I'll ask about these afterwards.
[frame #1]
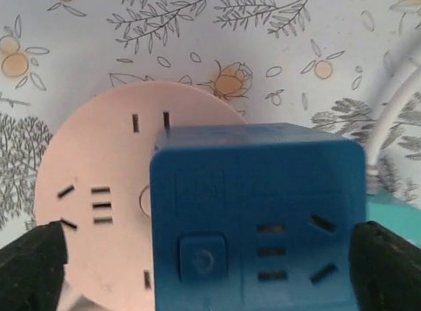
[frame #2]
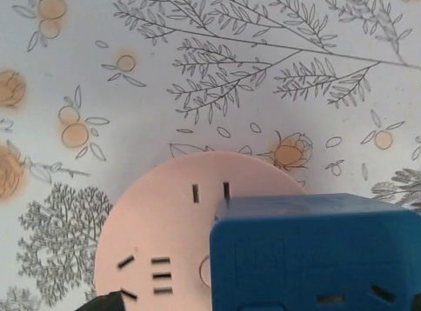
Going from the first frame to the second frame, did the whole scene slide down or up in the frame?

Down

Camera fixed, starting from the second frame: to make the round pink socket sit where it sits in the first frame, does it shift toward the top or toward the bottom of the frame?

Toward the top

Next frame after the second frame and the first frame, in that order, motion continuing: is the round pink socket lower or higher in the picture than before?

Higher

